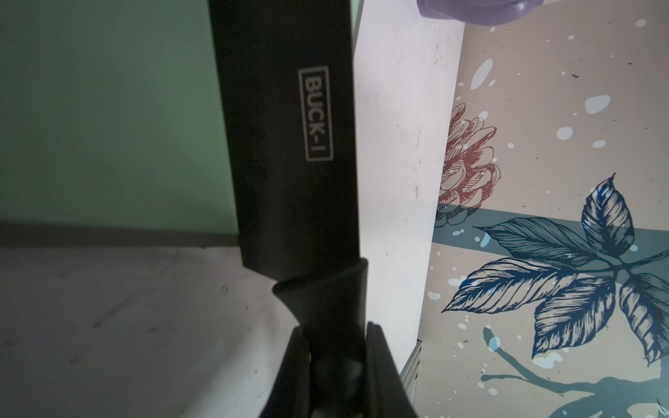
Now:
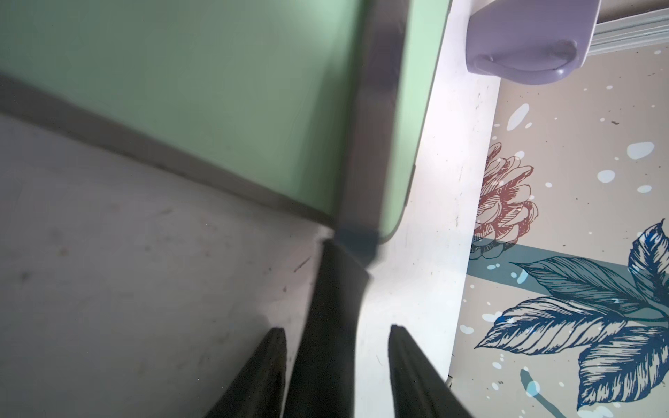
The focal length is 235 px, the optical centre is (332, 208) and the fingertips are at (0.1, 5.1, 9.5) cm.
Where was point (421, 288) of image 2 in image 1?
[375, 271]
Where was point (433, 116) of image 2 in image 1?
[372, 68]
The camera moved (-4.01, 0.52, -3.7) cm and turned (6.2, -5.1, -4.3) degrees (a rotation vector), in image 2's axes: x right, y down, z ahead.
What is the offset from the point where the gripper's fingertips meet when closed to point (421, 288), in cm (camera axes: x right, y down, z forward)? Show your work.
In image 1: (375, 271)
Lens distortion: small
Without the rotation = (375, 271) rotated by (-6.2, 5.1, 4.3) degrees = (393, 305)
Shift in x = 393 − 421 = -28 px
Pixels from centre = 393 − 332 = 61 px
Depth = (focal length × move right − pixels from centre × move ahead) ÷ shift = (235 × (-4.01) − 61 × (-3.7)) ÷ (-28) = (-942.35 − (-225.7)) ÷ (-28) = -716.65 ÷ (-28) = 25.6 cm
Right of the camera ≈ 9.7 cm
Down from the camera ≈ 8.2 cm
Offset = (right, down, depth) − fingertips = (9.7, 8.2, 25.6) − (0.1, 5.1, 9.5) = (9.6, 3.1, 16.1) cm
Is that point where the fingertips would close? no
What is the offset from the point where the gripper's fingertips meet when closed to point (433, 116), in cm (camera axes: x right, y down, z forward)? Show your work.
In image 1: (372, 68)
Lens distortion: small
Without the rotation = (372, 68) rotated by (-6.2, 5.1, 4.3) degrees = (400, 102)
Shift in x = 400 − 433 = -33 px
Pixels from centre = 400 − 332 = 68 px
Depth = (focal length × move right − pixels from centre × move ahead) ÷ shift = (235 × (-4.01) − 68 × (-3.7)) ÷ (-33) = (-942.35 − (-251.6)) ÷ (-33) = -690.75 ÷ (-33) = 20.9 cm
Right of the camera ≈ 8.9 cm
Down from the camera ≈ -7.6 cm
Offset = (right, down, depth) − fingertips = (8.9, -7.6, 20.9) − (0.1, 5.1, 9.5) = (8.8, -12.7, 11.4) cm
Is that point where the fingertips would close? no
